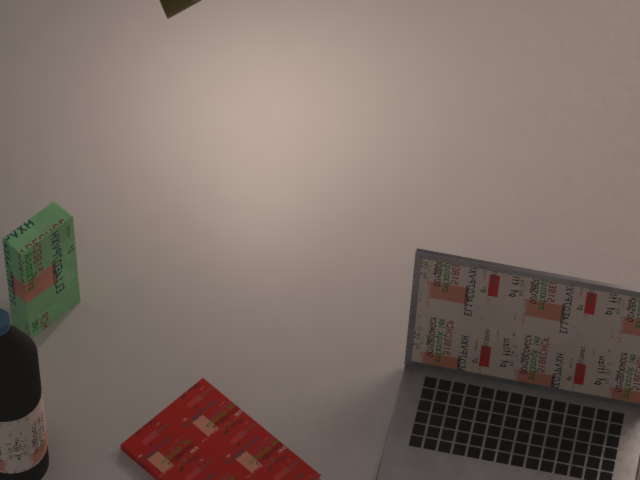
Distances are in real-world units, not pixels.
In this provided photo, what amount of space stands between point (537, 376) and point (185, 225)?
0.540 meters

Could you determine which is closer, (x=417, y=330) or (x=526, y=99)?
(x=417, y=330)

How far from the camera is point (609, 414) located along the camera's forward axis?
3.862 metres

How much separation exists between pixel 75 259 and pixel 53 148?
287 millimetres

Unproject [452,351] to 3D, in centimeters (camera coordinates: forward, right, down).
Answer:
(387.4, 17.2, 14.5)

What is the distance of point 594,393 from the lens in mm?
3868

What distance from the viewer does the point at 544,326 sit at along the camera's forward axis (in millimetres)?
3811

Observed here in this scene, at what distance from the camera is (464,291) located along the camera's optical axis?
12.472ft

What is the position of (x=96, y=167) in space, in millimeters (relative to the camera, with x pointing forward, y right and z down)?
(4121, -309, -100)

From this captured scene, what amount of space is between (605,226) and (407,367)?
1.212ft

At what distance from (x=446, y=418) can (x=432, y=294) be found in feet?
0.547

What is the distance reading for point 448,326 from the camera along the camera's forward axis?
3.847m

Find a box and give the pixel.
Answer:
[42, 269]

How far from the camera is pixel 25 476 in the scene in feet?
12.387

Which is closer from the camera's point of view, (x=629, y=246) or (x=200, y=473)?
(x=200, y=473)

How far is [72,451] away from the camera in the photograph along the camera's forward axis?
150.87 inches

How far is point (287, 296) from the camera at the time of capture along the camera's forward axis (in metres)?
3.988
